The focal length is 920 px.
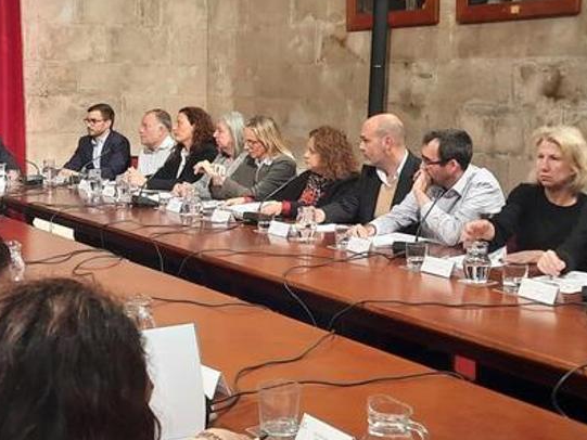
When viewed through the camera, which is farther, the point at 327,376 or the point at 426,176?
the point at 426,176

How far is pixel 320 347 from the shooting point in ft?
7.50

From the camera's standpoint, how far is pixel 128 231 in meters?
4.12

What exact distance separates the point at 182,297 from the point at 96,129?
4140mm

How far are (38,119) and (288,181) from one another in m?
3.09

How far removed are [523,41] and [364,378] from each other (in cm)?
406

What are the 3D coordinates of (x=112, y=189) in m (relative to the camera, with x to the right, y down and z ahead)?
(-1.03, -0.17, 5.13)

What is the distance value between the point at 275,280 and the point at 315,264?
23 cm

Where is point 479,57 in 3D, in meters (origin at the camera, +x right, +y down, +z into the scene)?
(1.19, -1.05, 5.93)

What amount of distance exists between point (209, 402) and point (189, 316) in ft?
2.44

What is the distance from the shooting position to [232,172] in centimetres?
550

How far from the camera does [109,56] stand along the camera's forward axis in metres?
7.73

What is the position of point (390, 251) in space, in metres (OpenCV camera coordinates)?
(0.36, 0.12, 3.51)

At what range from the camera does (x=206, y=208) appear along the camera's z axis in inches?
179

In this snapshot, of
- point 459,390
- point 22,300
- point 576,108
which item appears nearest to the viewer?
point 22,300

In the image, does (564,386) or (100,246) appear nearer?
(564,386)

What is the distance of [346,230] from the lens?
12.8ft

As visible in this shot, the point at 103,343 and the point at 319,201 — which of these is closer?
the point at 103,343

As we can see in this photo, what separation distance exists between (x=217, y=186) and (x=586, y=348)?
344 centimetres

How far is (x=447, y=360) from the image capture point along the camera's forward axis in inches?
114

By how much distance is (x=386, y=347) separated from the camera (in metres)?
3.17

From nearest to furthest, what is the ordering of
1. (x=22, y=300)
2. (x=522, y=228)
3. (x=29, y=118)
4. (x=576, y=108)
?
(x=22, y=300), (x=522, y=228), (x=576, y=108), (x=29, y=118)

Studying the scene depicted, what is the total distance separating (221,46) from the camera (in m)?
8.18
